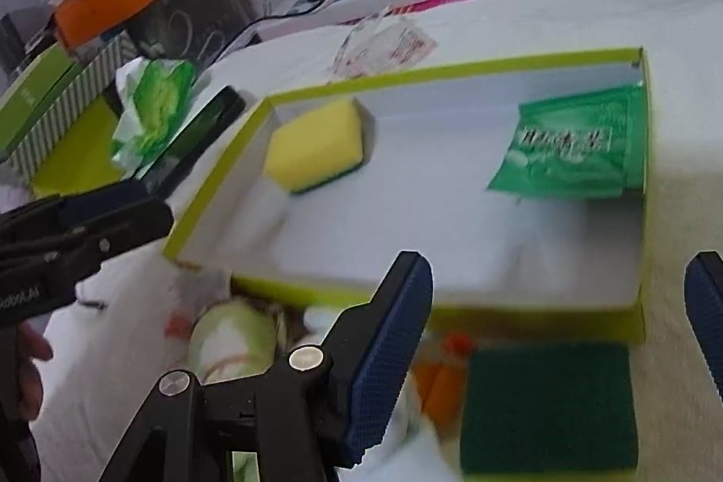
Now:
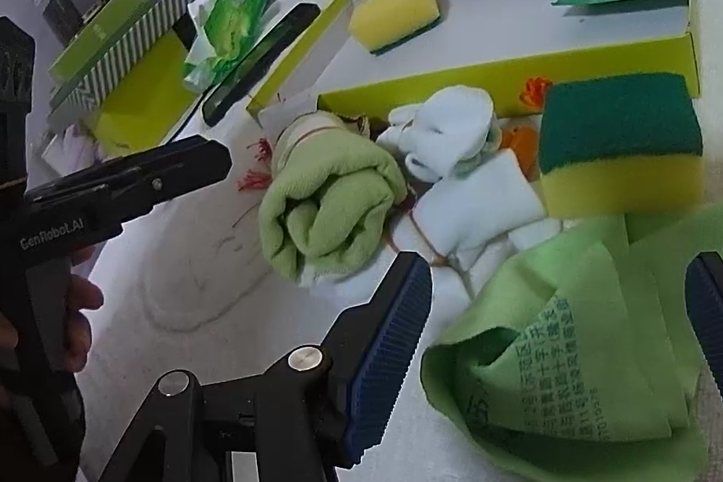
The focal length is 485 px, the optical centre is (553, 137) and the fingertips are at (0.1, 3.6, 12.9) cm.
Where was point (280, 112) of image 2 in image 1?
[195, 282]
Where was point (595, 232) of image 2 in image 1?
out of view
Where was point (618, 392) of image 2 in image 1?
out of view
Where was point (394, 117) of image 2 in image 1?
[310, 320]
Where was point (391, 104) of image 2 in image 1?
[307, 302]
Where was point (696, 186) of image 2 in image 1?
out of view
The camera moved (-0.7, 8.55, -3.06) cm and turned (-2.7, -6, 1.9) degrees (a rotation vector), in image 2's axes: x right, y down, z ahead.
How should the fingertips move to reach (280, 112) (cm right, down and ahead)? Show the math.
Match in image 1: (195, 282)
Lens distortion: too large to triangulate
Estimated depth ≈ 24.5 cm
Right of the camera ≈ -15.5 cm
Down from the camera ≈ -1.5 cm
From the fingertips = (right, down, depth) - fingertips = (-15.5, -1.5, 24.5) - (0.1, 3.6, 12.9) = (-15.6, -5.1, 11.6) cm
Between the fingers? no
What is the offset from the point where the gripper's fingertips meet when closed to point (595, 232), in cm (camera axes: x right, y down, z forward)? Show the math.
Match in image 1: out of view, so can't triangulate
Estimated depth ≈ 15.3 cm
Right of the camera = (x - centre x) · depth / focal length = (595 - 553) · 15.3 / 485 = 1.3 cm
Down from the camera = (y - centre y) · depth / focal length = (232 - 137) · 15.3 / 485 = 3.0 cm
From the fingertips = (right, down, depth) - fingertips = (1.3, 3.0, 15.3) - (0.1, 3.6, 12.9) = (1.2, -0.6, 2.4) cm
Between the fingers? no
